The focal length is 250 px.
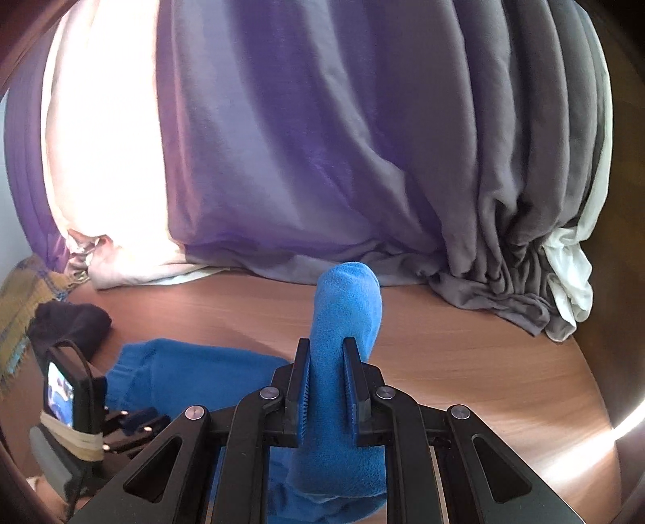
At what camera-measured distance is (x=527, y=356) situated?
263mm

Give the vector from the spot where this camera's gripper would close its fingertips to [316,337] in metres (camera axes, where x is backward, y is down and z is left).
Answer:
(0.014, -0.007, 0.003)

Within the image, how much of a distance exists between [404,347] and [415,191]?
8.41 inches

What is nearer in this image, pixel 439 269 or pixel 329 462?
pixel 329 462

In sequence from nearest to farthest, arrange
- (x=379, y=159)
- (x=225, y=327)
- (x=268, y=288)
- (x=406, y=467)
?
(x=406, y=467)
(x=379, y=159)
(x=225, y=327)
(x=268, y=288)

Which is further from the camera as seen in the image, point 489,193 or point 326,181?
point 326,181

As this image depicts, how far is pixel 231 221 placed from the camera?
0.382m

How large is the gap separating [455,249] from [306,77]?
0.323m

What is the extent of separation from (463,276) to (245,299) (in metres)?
0.371

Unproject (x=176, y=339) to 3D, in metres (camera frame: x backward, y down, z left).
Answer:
(-0.329, 0.099, 0.221)

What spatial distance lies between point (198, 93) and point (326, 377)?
0.387 metres

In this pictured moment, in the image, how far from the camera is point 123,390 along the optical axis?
20.5 centimetres

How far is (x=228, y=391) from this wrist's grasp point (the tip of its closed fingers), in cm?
16.0

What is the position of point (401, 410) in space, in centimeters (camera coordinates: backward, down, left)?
(-6.6, 4.2, -2.5)

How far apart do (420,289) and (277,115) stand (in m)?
0.369

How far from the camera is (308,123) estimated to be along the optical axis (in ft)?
1.047

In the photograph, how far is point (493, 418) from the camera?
0.197 meters

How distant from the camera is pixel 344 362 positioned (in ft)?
0.321

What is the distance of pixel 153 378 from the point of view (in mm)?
224

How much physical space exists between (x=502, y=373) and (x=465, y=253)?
0.596 ft

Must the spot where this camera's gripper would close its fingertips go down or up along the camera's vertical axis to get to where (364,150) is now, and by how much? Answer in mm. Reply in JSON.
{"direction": "up", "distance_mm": 193}

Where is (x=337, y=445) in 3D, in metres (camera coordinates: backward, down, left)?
(-0.079, 0.064, -0.006)

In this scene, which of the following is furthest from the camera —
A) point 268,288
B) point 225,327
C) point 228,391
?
point 268,288

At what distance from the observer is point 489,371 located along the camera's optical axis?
10.20 inches

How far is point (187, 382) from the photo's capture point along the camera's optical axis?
229 millimetres

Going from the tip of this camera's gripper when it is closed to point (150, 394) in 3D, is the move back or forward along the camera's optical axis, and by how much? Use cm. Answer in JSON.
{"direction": "forward", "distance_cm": 8.0}

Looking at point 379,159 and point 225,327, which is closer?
point 379,159
